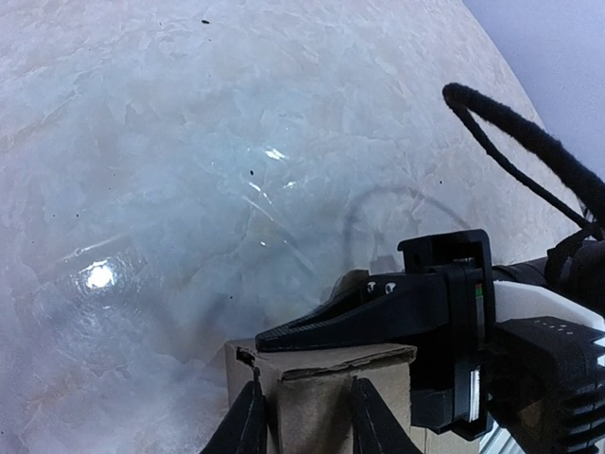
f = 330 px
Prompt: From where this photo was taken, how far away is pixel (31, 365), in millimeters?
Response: It's roughly 122 millimeters from the lens.

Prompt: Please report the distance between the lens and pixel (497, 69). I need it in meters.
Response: I'd say 0.396 meters.

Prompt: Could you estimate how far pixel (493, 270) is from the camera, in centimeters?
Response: It's roughly 16.1 centimeters from the lens.

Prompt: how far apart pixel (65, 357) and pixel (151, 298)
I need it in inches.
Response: I get 2.3 inches.

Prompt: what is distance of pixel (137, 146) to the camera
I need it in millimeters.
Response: Roughly 173 millimeters from the viewpoint.

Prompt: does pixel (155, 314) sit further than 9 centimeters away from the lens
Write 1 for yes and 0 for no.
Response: 1

